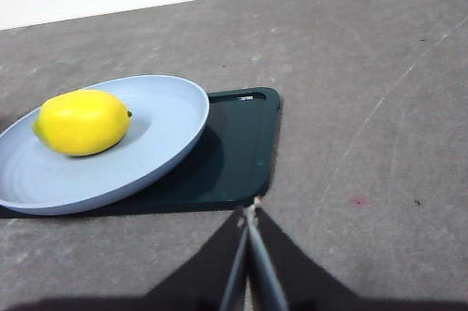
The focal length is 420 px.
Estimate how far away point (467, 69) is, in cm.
39.6
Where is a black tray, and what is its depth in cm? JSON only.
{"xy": [241, 147], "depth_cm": 35.4}
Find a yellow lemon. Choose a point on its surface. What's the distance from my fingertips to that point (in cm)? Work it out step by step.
Where the fingertips would meet: pixel (251, 236), depth ≈ 12.3 cm
Yellow lemon: pixel (81, 122), depth ≈ 34.4 cm
Forward = object depth - fingertip depth = 34.4 - 12.3 = 22.1 cm
Right of the fingertips ≈ -13.8 cm
Down from the fingertips ≈ -4.1 cm
Distance = √(forward² + right² + down²) = √(22.1² + (-13.8)² + (-4.1)²) = 26.4 cm
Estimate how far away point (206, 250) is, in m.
0.098
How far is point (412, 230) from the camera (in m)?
0.258
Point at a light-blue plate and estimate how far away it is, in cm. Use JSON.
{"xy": [167, 121], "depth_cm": 39.4}
